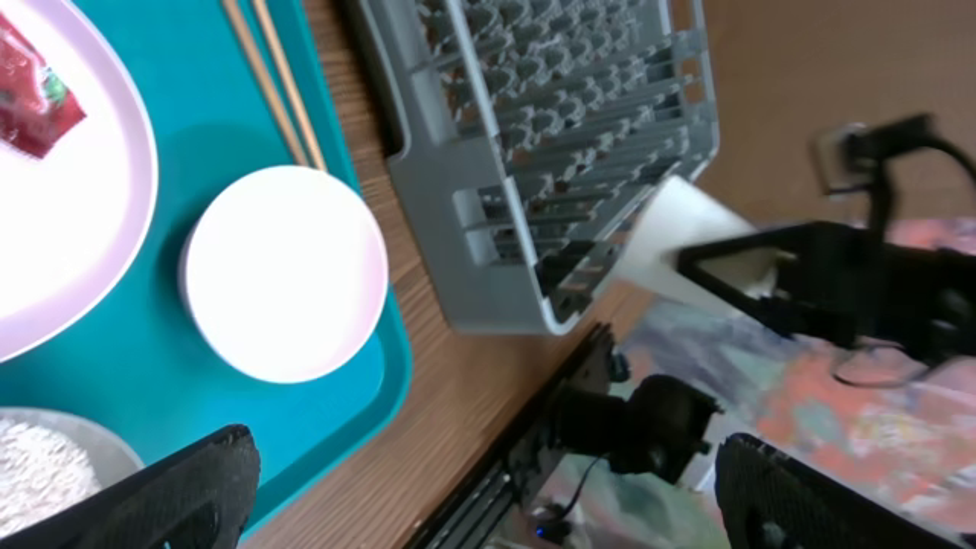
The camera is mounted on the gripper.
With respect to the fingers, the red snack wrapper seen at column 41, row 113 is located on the left.
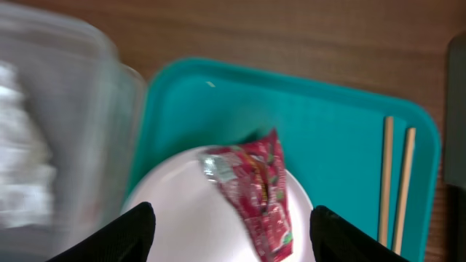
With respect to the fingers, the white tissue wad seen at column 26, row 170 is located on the left.
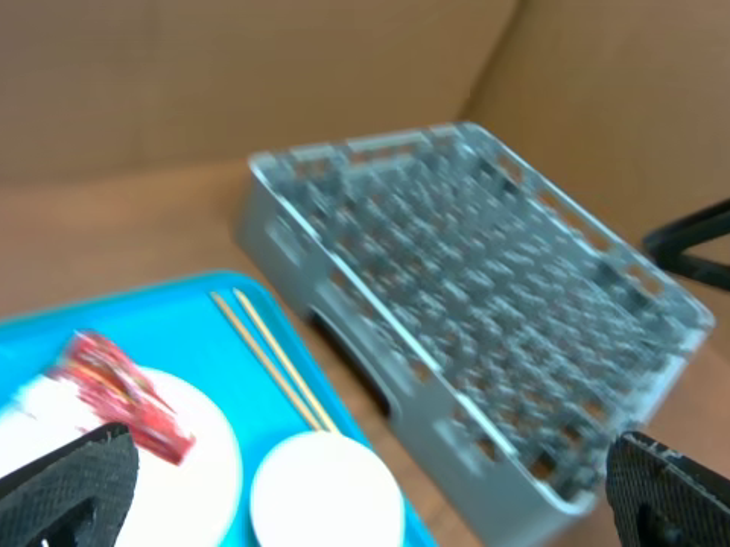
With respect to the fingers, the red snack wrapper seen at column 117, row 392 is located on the left.
